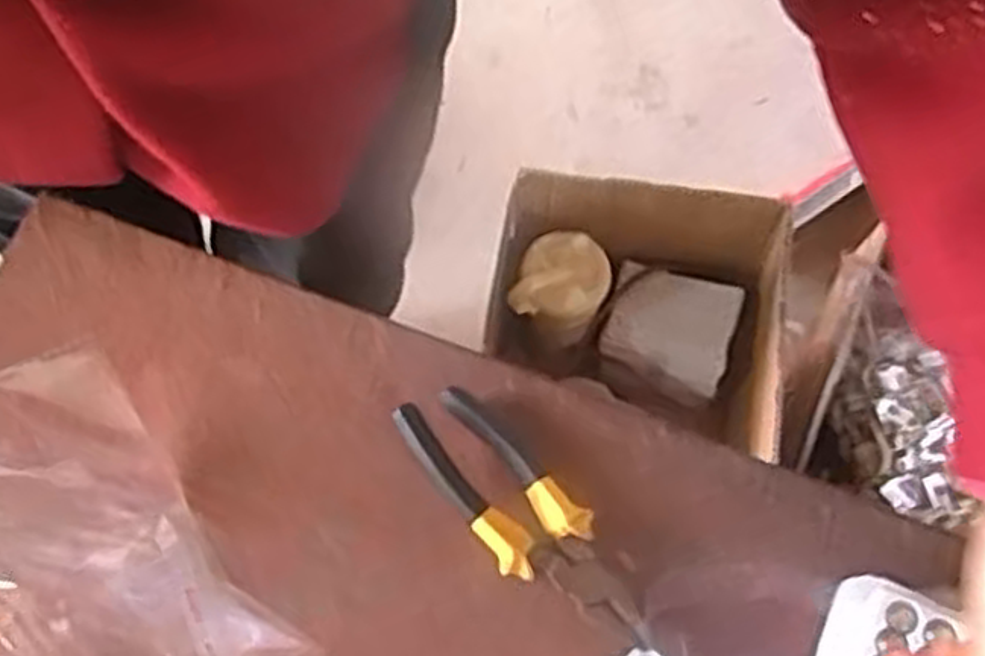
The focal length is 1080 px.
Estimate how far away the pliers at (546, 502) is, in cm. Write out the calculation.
Edge pixels: (403, 403), (653, 648)
Real size parallel to the image plane ≈ 16.3 cm
Size in the image = √((653 - 403)² + (648 - 403)²) = 350 px
Distance = focal length × real size / size in the image = 1080 × 16.3 / 350 = 50.3 cm
